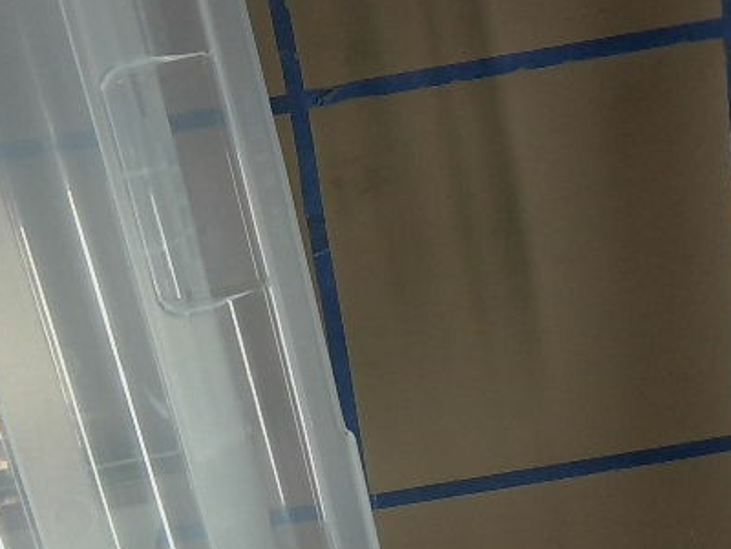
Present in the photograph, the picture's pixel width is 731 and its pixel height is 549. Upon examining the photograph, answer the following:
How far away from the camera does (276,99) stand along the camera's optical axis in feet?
1.495

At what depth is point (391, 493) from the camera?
50.5 centimetres

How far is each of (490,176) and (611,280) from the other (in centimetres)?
9.2

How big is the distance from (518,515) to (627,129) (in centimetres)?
23.3

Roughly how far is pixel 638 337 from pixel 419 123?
0.177 m

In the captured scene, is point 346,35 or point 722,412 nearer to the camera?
point 346,35

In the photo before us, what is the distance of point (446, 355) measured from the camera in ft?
1.612

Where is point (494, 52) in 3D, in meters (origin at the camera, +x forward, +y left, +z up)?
(0.461, -0.069, 0.119)

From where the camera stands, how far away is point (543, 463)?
1.671 feet

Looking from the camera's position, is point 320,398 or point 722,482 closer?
point 320,398

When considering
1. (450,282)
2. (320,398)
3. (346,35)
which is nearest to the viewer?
(320,398)

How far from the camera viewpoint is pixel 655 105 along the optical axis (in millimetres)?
473

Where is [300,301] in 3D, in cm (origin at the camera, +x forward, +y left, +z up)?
(29.7, 2.3, -0.9)

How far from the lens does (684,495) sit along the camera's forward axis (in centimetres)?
52.0

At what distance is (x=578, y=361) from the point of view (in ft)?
1.636

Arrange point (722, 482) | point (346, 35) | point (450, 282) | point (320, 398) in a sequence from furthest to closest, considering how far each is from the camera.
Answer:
point (722, 482) > point (450, 282) > point (346, 35) > point (320, 398)

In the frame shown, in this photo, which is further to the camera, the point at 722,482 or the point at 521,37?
the point at 722,482

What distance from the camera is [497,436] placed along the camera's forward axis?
1.652ft

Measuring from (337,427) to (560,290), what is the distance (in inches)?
9.28

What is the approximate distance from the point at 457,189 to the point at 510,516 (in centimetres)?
20.0

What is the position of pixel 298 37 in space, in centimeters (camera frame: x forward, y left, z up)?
(45.0, 3.5, 12.5)

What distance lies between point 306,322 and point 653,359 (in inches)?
11.00

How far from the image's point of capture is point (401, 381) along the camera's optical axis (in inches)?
19.37
